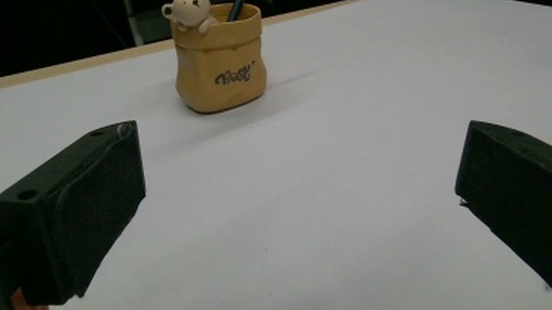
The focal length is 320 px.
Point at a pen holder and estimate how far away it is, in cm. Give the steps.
Pixel: (221, 68)
Opposite edges: (178, 62), (260, 54)
Span in the image = sqrt((260 - 178)^2 + (62 - 54)^2) = 82 px
Physical span: about 7.0 cm
Distance = focal length * physical span / span in the image = 320 * 7.0 / 82 = 27.3 cm
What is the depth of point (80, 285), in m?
0.064
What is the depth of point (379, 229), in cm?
18.2
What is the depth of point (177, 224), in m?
0.190
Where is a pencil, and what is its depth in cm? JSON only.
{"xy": [239, 2], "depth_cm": 29.4}
